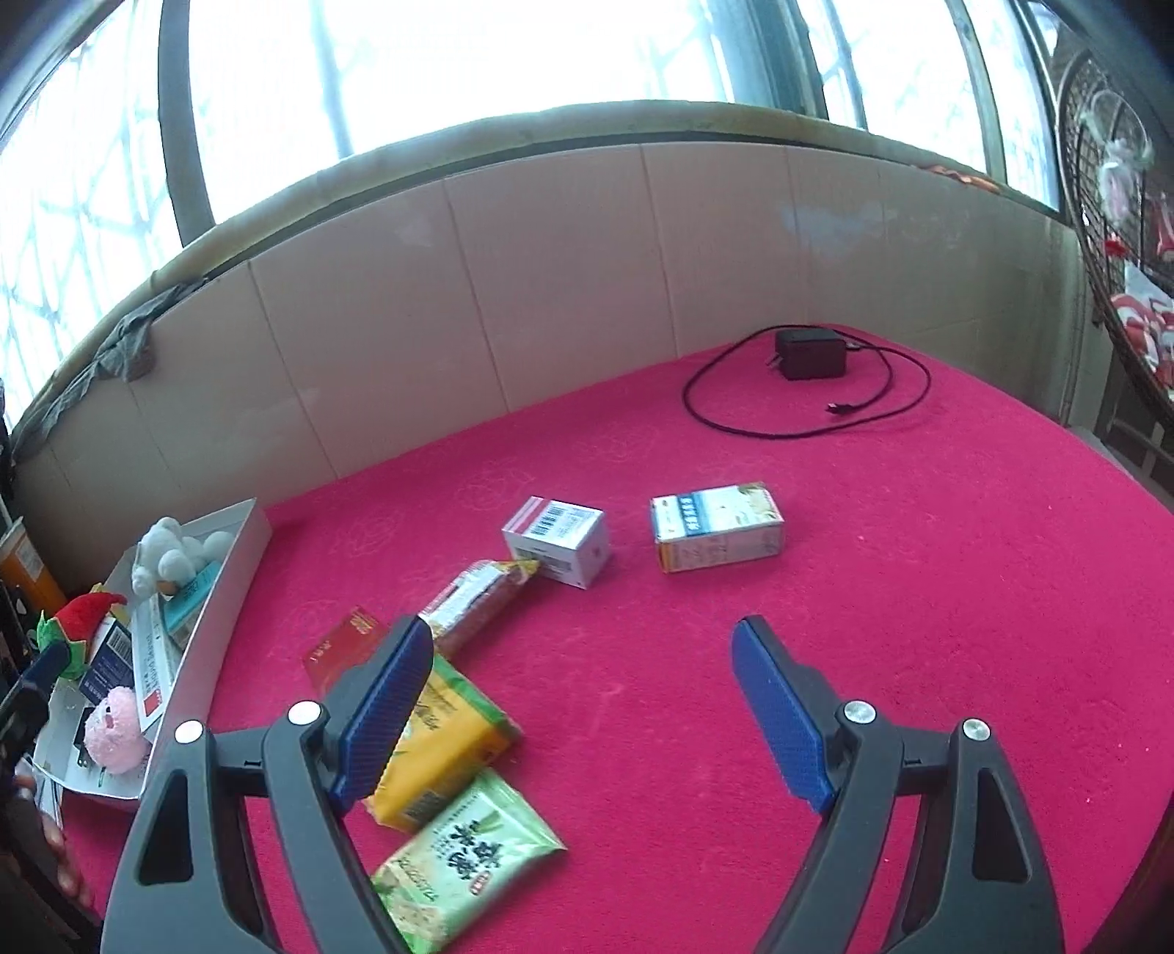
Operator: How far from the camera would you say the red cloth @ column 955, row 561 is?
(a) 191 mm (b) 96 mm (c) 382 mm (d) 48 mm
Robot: (a)
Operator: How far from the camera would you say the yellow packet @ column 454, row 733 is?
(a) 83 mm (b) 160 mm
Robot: (b)
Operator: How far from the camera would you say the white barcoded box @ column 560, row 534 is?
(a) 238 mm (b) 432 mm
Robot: (a)
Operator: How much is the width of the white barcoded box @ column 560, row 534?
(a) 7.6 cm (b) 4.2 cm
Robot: (b)
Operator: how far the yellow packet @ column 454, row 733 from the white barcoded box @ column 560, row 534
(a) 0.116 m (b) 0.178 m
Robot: (a)
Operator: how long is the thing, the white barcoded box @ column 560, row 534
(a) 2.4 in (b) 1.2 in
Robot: (a)
